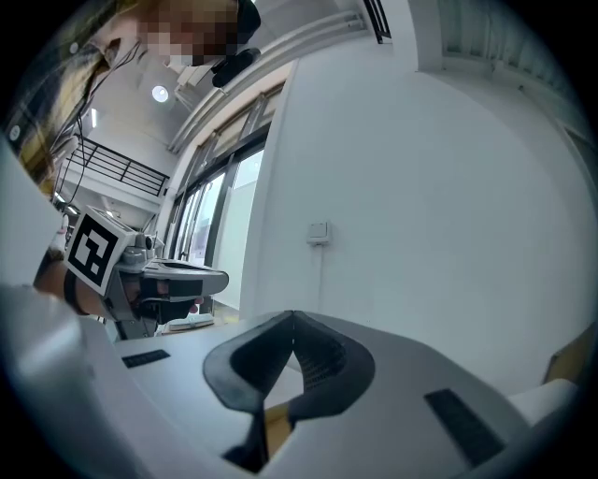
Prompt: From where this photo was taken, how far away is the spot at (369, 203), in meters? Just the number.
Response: 0.458

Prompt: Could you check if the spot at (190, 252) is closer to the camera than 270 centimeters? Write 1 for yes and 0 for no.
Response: 1

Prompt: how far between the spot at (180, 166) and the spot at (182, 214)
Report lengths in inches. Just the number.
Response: 67.5

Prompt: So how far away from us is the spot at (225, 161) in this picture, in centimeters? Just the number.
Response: 168.3

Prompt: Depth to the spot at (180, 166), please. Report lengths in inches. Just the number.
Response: 108.3

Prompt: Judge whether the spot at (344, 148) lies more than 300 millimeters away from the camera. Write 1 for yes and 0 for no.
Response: 1

